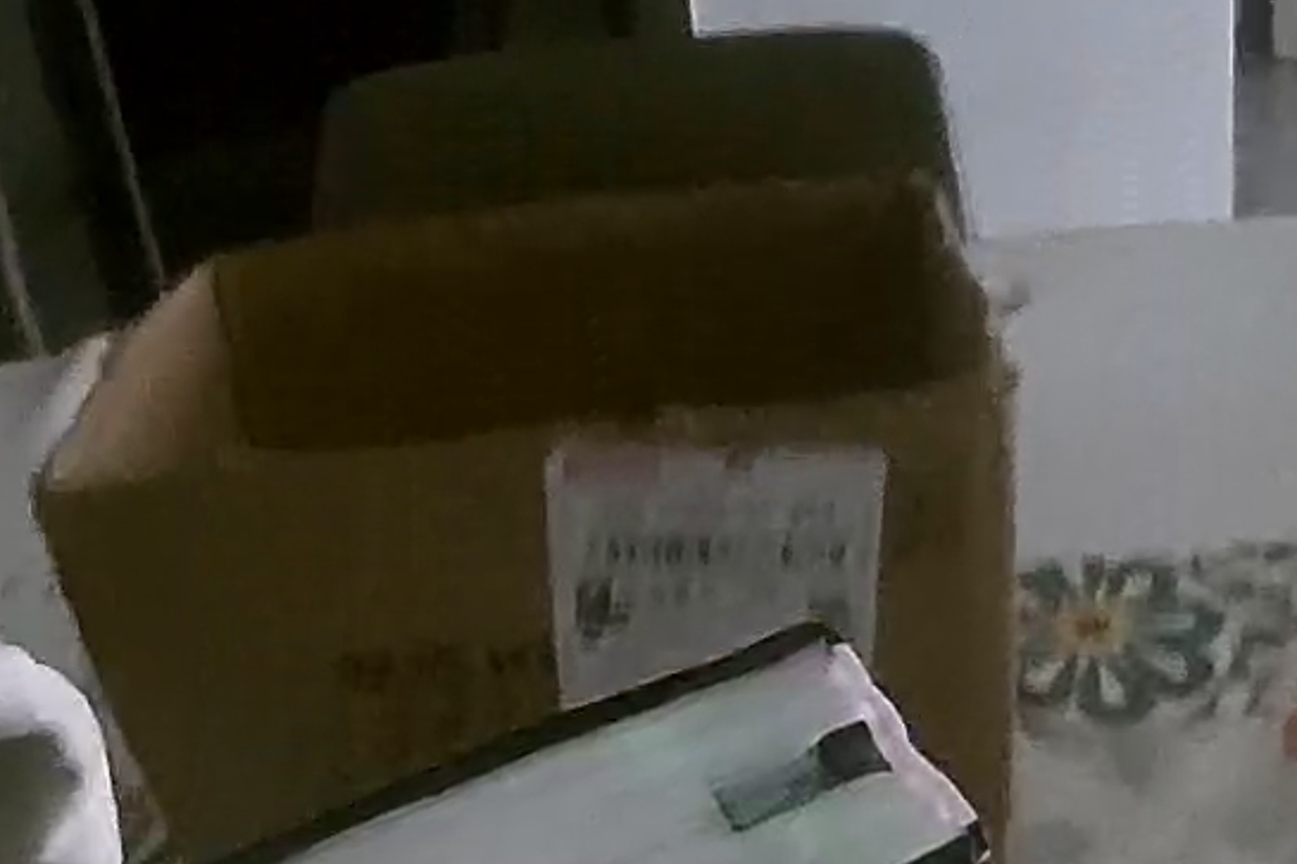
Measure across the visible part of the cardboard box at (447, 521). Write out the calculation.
True size: about 22.7 cm
Edges: (47, 535), (1010, 503)
Apparent size = sqrt((1010 - 47)^2 + (535 - 503)^2) = 964 px
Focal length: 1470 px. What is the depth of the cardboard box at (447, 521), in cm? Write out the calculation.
Distance from the camera = focal length * true size / apparent size = 1470 * 22.7 / 964 = 34.6 cm
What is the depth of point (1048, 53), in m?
1.484
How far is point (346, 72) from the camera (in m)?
1.733
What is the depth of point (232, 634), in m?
0.354
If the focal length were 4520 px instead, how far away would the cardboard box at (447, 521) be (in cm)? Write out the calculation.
Distance from the camera = focal length * true size / apparent size = 4520 * 22.7 / 964 = 106.4 cm
